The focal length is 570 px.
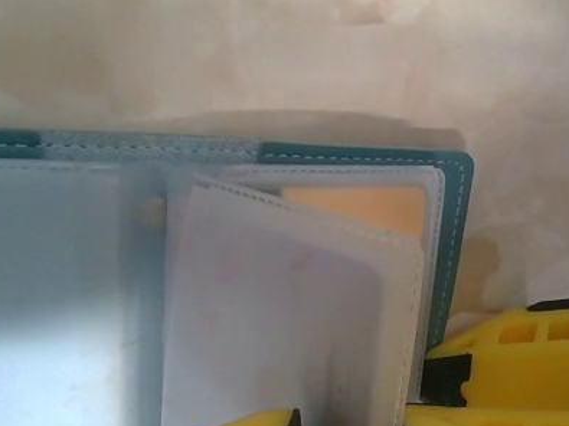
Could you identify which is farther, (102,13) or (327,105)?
(327,105)

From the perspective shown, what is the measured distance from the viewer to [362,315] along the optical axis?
3.09 inches

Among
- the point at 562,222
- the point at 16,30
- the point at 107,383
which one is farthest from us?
the point at 562,222

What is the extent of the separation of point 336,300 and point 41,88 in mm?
71

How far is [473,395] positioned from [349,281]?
3.65 inches

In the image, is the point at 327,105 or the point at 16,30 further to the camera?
the point at 327,105

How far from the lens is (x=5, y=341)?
0.119 metres

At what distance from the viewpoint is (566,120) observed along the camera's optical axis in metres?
0.162

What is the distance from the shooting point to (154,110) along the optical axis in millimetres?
120

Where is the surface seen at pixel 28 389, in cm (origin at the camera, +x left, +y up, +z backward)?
(5.3, -3.7, -12.3)

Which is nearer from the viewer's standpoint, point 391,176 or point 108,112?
point 108,112

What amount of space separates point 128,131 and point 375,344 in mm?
69

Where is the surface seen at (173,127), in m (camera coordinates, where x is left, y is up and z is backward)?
(0.023, 0.018, -0.122)

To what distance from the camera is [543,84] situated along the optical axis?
156mm

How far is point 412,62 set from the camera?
0.139 meters

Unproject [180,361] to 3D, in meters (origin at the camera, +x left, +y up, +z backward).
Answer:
(0.022, -0.032, -0.124)

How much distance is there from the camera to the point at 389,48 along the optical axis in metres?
0.136

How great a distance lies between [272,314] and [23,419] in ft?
0.222

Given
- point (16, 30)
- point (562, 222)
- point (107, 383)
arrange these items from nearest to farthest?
point (16, 30)
point (107, 383)
point (562, 222)

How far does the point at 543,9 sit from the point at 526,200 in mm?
54

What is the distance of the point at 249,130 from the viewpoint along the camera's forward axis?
0.128m

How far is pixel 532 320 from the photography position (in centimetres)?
15.1

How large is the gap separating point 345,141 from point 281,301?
5.8 cm
